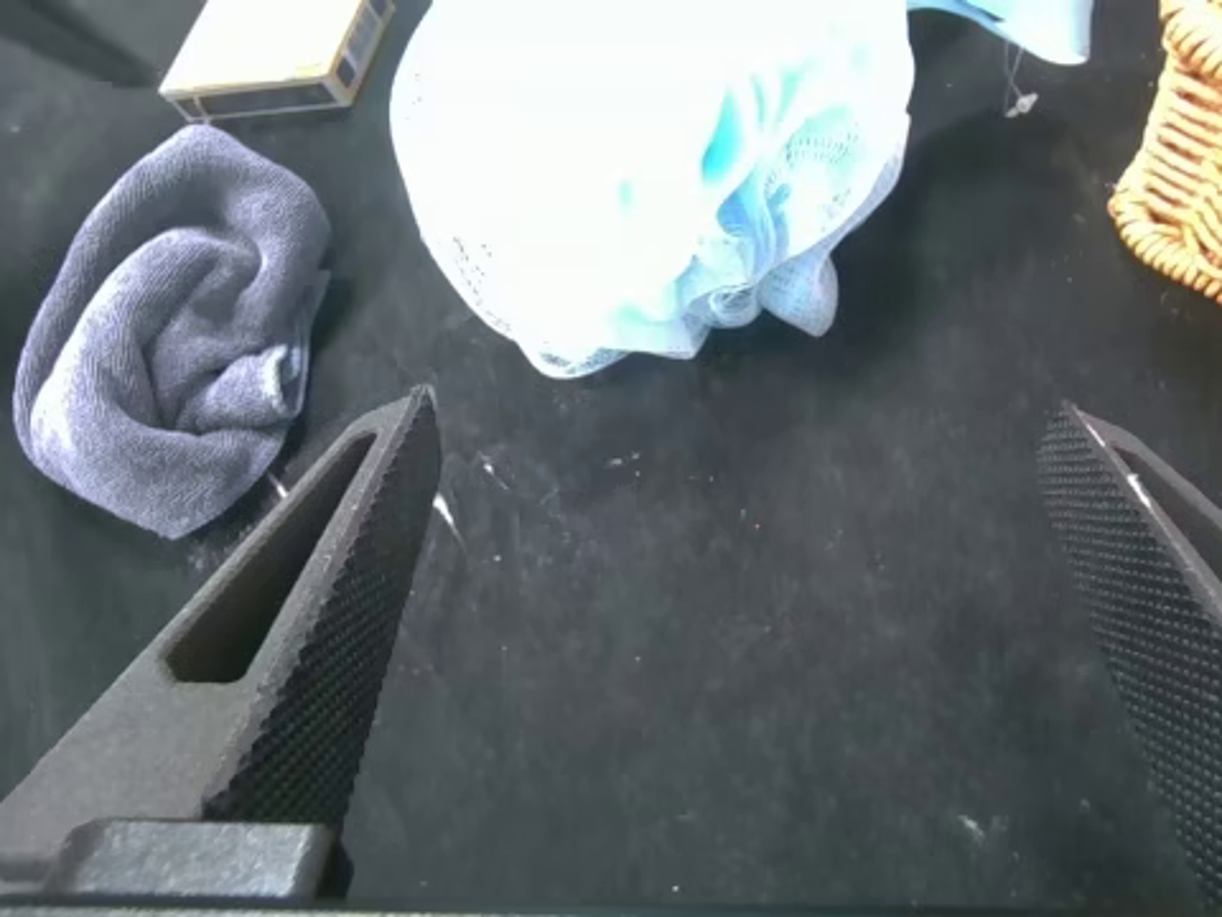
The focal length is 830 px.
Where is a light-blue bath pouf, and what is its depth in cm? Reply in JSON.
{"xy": [660, 154], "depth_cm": 18.6}
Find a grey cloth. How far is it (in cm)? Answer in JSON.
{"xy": [171, 322], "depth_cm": 26.9}
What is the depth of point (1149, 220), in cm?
22.0
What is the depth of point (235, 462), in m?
0.267
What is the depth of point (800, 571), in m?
0.211
